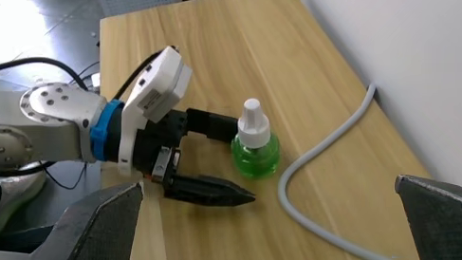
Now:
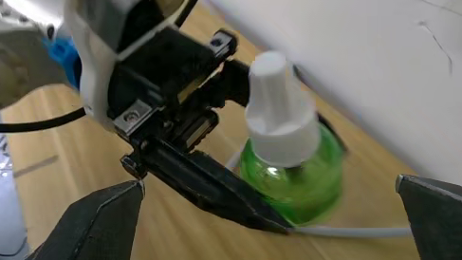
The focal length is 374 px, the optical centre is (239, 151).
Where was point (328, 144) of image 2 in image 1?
moved
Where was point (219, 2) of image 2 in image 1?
[321, 8]
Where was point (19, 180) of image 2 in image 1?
hidden
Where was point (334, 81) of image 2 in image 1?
[412, 117]
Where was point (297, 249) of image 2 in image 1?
out of view
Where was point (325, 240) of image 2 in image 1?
out of view
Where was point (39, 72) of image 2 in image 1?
moved
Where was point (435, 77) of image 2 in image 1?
out of view
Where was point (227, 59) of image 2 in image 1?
moved
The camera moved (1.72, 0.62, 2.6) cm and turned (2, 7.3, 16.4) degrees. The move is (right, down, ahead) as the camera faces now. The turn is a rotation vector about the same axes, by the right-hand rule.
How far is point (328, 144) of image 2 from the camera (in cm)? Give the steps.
Match in image 1: it moved, so can't triangulate
Estimated depth ~ 15.8 cm
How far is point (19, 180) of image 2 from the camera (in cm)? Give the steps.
Match in image 1: hidden, so can't triangulate
Estimated depth ~ 37.1 cm
